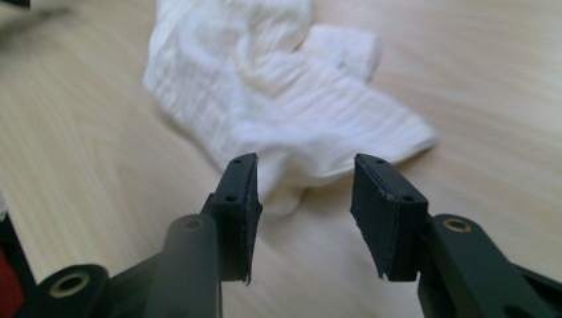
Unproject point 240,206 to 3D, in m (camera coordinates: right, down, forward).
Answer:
(-0.010, 0.012, 0.071)

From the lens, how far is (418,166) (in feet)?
0.483

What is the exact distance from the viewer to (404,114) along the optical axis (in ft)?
0.527

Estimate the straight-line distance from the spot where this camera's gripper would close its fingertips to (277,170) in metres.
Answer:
0.024

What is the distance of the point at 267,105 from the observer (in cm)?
16.8

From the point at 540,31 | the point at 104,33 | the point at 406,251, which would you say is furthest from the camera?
the point at 104,33

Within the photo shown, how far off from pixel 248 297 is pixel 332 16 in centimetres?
20.7

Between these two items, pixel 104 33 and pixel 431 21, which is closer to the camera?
pixel 431 21

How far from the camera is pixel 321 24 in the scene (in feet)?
0.731

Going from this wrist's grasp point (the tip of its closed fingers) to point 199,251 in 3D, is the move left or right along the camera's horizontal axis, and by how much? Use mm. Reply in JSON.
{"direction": "left", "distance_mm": 26}

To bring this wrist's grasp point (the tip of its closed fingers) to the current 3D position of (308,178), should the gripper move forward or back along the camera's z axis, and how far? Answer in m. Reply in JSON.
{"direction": "forward", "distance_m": 0.027}

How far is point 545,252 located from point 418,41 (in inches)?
5.50

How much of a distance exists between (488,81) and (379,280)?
0.130 meters

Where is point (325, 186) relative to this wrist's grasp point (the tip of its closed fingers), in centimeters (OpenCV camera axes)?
(1.5, 0.8, 3.8)

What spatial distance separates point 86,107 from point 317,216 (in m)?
0.212

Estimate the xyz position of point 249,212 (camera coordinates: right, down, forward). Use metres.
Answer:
(-0.008, 0.015, 0.078)

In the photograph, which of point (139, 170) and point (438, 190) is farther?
point (139, 170)

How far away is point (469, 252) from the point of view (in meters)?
0.058

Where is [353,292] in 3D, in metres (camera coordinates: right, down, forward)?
(0.031, 0.057, 0.123)

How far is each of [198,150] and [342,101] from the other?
9.4cm

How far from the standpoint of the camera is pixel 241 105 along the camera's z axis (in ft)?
0.553

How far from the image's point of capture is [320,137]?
140 millimetres

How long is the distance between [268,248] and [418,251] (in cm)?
8.3

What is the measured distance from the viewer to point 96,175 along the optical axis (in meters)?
0.192

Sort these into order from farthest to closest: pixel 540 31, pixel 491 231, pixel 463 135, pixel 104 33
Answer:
pixel 104 33 > pixel 540 31 > pixel 463 135 > pixel 491 231

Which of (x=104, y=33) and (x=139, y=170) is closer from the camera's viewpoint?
(x=139, y=170)

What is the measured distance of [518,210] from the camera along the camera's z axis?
12.6 centimetres
